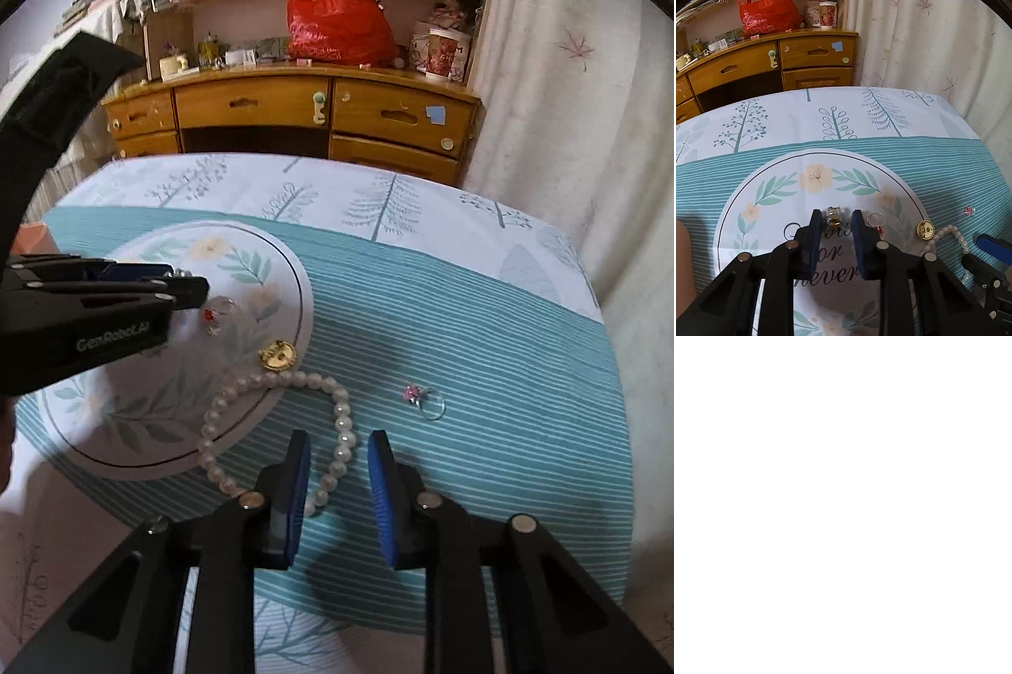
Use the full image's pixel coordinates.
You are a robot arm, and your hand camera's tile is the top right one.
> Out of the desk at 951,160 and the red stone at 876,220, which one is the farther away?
desk
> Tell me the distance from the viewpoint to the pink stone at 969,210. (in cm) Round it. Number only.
14
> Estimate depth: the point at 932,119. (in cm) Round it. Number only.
24
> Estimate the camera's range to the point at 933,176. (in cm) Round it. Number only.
16
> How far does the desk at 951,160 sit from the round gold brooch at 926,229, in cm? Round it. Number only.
12
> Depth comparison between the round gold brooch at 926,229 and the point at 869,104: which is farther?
point at 869,104
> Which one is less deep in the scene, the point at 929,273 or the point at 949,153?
point at 929,273
